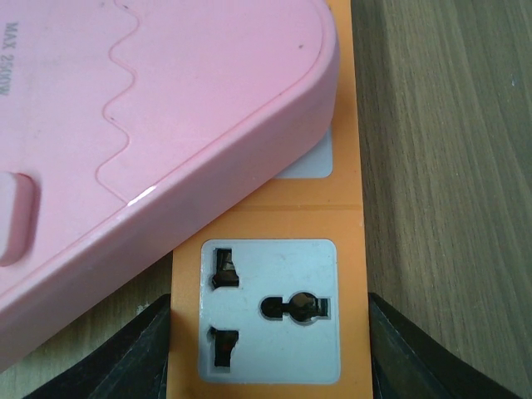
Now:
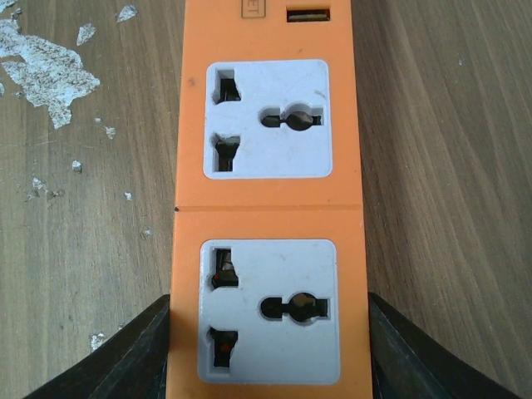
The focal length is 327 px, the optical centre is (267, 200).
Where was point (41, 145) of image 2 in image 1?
hidden
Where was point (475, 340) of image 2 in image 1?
[511, 344]
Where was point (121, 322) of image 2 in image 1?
hidden
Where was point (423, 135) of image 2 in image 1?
[474, 146]
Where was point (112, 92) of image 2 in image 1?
hidden
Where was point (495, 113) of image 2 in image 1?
out of view
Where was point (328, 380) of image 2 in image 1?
moved
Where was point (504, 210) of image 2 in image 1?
out of view
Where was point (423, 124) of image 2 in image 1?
[475, 136]
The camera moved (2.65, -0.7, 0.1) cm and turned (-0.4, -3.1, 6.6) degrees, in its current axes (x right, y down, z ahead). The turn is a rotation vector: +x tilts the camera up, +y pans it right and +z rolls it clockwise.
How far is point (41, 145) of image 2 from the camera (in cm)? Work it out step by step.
Match in image 1: hidden, so can't triangulate
Estimated depth: about 12.6 cm
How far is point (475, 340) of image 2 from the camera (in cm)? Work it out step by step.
Match in image 1: (511, 344)
Lens distortion: small
With the camera's turn undone = (511, 344) rotated by (0.4, 3.1, -6.6) degrees = (555, 316)
Shift in x = 555 - 475 = 80 px
Pixels from centre = 555 - 267 = 288 px
Depth = (focal length * move right - pixels from centre * move ahead) / shift = (327 * 2.65 - 288 * 0.1) / 80 = (866.55 - 28.8) / 80 = 837.75 / 80 = 10.5 cm
